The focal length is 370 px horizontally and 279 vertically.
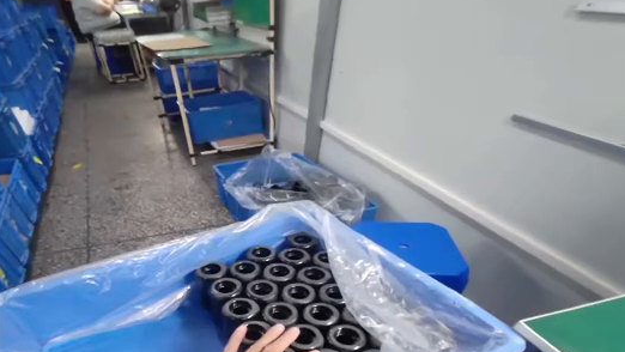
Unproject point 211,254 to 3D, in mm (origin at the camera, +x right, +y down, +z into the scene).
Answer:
(-154, 155, 548)

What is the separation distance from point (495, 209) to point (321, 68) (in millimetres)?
1293

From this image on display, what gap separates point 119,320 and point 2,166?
70.72 inches

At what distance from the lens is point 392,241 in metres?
1.17

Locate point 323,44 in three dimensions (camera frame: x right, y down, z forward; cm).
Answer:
(2.3, -76.6, 205.4)

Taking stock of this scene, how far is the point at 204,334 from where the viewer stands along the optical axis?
0.52m

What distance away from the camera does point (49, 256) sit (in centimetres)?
163.3

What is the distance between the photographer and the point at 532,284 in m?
1.27

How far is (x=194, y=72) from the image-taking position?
3193 millimetres

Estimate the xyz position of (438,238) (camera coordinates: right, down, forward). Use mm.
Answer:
(375, 252, 1177)

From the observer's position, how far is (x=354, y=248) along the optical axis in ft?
1.87

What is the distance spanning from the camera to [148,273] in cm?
48.2

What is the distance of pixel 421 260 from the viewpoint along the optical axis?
110.7 cm

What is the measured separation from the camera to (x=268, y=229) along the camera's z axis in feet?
2.01

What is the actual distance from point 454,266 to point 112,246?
5.238ft
